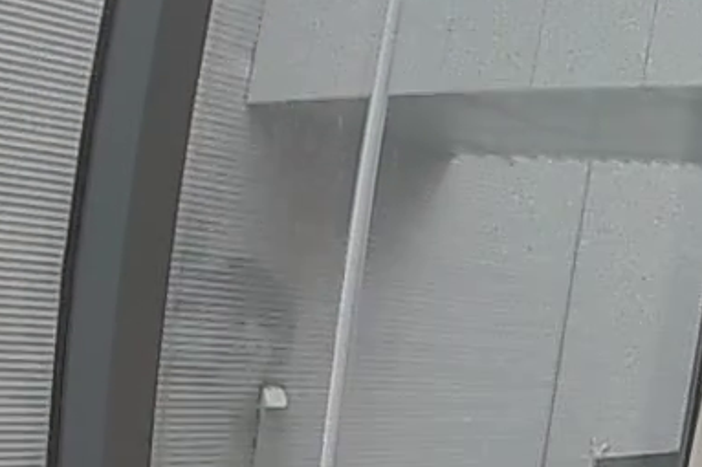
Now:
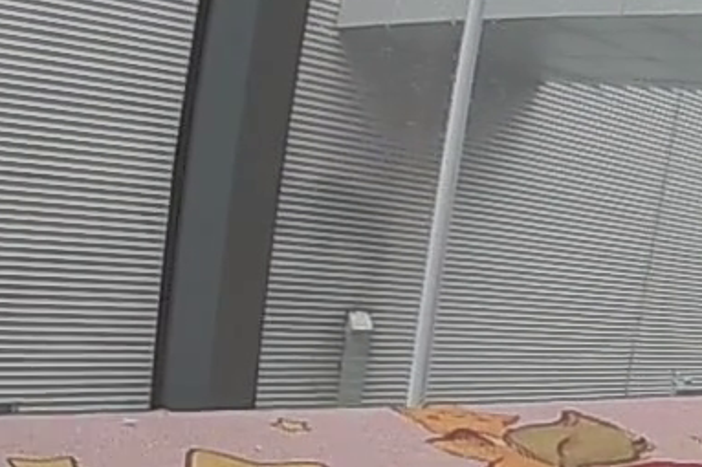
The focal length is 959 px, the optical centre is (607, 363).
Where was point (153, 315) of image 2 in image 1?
[47, 399]
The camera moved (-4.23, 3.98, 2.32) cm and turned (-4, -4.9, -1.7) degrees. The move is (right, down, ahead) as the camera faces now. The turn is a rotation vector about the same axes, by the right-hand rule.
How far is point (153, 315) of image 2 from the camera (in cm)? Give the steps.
In image 1: (47, 399)
Lens distortion: too large to triangulate
Depth by eye ≈ 114.5 cm
